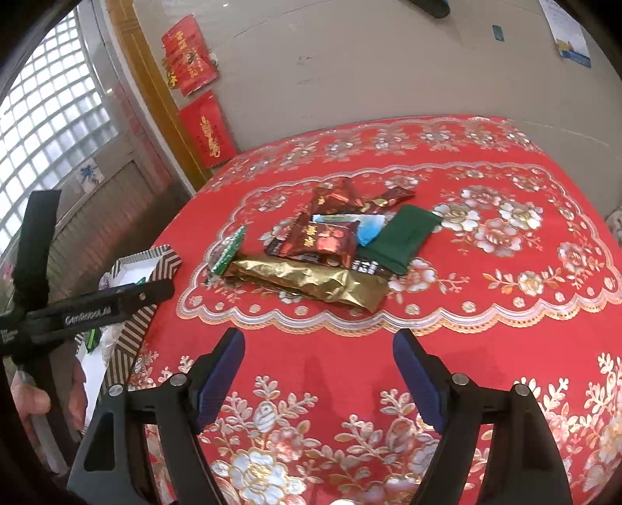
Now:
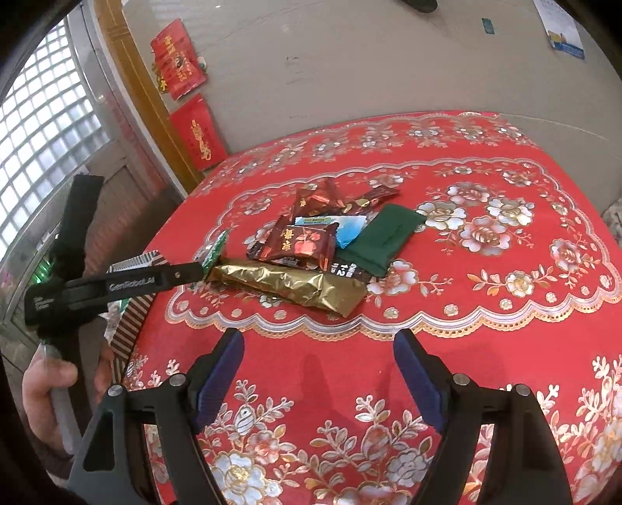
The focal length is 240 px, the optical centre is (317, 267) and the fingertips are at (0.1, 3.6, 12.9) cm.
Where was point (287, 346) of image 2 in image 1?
[310, 341]
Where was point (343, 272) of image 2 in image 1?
[365, 269]
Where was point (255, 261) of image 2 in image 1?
[274, 257]
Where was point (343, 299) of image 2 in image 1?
[367, 295]
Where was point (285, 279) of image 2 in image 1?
[308, 275]
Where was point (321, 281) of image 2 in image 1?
[346, 277]
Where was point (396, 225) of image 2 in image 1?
[414, 225]
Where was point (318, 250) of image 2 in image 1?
[341, 247]
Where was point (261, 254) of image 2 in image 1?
[281, 250]
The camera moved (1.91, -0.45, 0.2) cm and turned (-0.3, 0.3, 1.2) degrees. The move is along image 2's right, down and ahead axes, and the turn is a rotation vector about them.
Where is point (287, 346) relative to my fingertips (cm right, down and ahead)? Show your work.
Match in image 1: (310, 341)
Lens distortion: small
Corrected for the turn = (310, 341) rotated by (0.3, -0.3, -1.2) degrees = (310, 340)
Disparity in x = 310 - 287 = 23 px
Pixels from centre = 310 - 317 = -7 px
Depth = (focal length × move right - pixels from centre × move ahead) / disparity = (240 × 1.91 - (-7) × 0.2) / 23 = (458.4 - (-1.4)) / 23 = 459.8 / 23 = 20.0 cm
Right of the camera ≈ -2.6 cm
Down from the camera ≈ 6.9 cm
From the fingertips = (right, down, depth) - fingertips = (-2.6, 6.9, 20.0) - (0.1, 3.6, 12.9) = (-2.7, 3.3, 7.1) cm
If I closed now, would that point be between the fingertips? no
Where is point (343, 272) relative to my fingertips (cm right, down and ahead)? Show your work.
Match in image 1: (365, 269)
Lens distortion: small
Corrected for the turn = (365, 269) rotated by (0.3, -0.3, -1.2) degrees = (364, 267)
Disparity in x = 364 - 343 = 21 px
Pixels from centre = 364 - 317 = 47 px
Depth = (focal length × move right - pixels from centre × move ahead) / disparity = (240 × 1.91 - 47 × 0.2) / 21 = (458.4 - 9.4) / 21 = 449 / 21 = 21.4 cm
Right of the camera = (x - centre x) × depth / focal length = (343 - 317) × 21.4 / 240 = 2.3 cm
Down from the camera = (y - centre y) × depth / focal length = (272 - 267) × 21.4 / 240 = 0.4 cm
From the fingertips = (right, down, depth) - fingertips = (2.3, 0.4, 21.4) - (0.1, 3.6, 12.9) = (2.2, -3.2, 8.5) cm
If I closed now, would that point be between the fingertips? no
